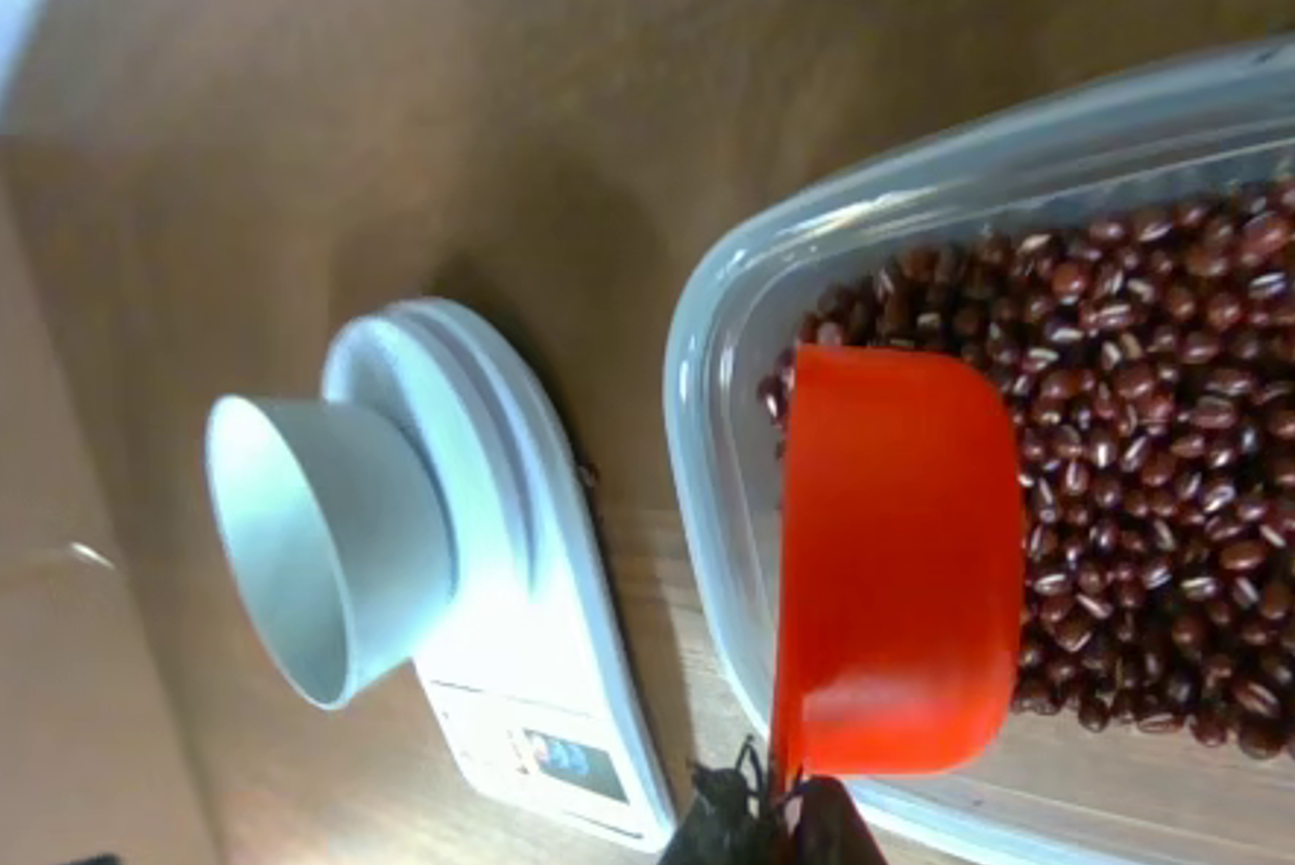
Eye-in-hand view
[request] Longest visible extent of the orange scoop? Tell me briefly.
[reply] It's 0.053 metres long.
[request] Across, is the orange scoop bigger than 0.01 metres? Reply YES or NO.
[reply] YES
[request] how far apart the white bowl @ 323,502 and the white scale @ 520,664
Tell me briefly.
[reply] Roughly 0.104 metres.
